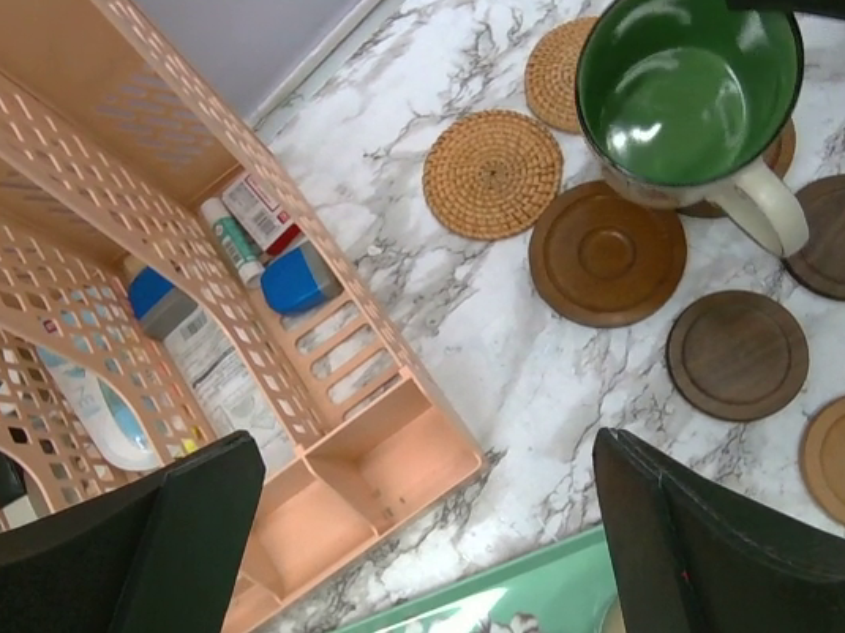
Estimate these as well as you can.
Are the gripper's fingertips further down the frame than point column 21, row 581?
no
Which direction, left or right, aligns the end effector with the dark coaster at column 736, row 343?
right
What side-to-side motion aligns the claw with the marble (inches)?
right 2.5 inches
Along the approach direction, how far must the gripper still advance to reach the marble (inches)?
about 7.6 inches
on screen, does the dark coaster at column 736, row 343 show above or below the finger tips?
above
